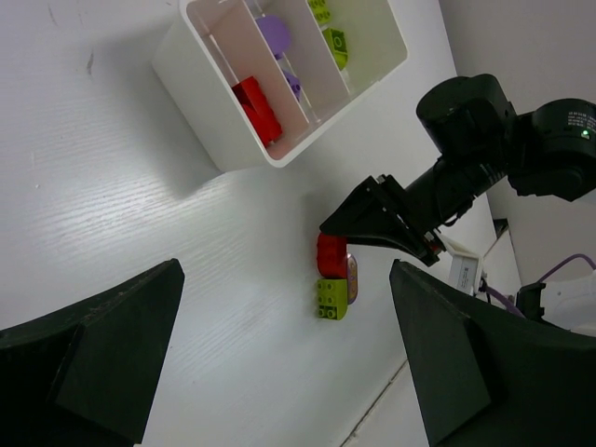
Going from the bottom of the image toward the top, which do you get to later: the lime green lego seen at (331,291) or the purple lego seen at (274,30)?
Answer:
The purple lego.
If a gradient fades the image to black at its top edge, which of the purple lego seen at (274,30) or the lime green lego seen at (331,291) would be dimmed more?
Answer:
The purple lego.
